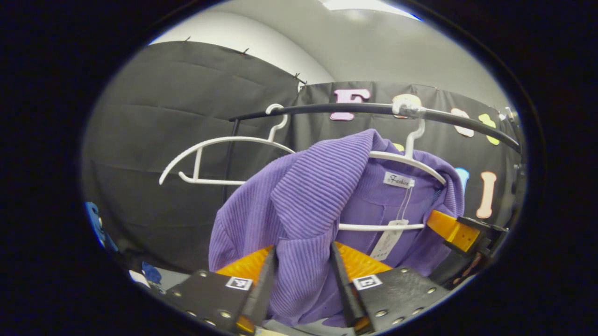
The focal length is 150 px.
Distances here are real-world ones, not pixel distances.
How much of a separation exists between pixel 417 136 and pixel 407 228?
0.15 m

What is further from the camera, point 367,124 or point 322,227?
point 367,124

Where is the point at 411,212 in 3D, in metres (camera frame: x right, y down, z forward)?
(0.161, 0.067, 0.161)

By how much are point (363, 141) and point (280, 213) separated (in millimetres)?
107

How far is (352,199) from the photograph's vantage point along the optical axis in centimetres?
16.9

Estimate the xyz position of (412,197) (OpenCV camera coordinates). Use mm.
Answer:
(158, 42, 161)

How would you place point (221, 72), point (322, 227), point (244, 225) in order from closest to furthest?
point (322, 227)
point (244, 225)
point (221, 72)

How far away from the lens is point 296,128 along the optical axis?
1141 millimetres

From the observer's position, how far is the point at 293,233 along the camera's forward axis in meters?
0.11

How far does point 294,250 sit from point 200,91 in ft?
3.53

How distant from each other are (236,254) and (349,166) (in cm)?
16.7

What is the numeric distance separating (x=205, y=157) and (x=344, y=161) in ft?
2.99

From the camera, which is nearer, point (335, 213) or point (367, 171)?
point (335, 213)

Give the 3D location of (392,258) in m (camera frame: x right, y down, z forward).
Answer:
(0.153, 0.162, 0.167)

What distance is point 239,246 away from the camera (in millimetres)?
140

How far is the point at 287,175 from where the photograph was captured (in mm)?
133

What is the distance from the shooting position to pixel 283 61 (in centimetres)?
128.5

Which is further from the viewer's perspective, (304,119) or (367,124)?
(304,119)

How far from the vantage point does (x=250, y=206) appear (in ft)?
0.46

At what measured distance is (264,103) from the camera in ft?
3.45

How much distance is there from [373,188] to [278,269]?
0.14 metres

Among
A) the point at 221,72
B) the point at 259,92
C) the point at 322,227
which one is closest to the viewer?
the point at 322,227

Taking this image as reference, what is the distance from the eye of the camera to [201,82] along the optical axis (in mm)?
652
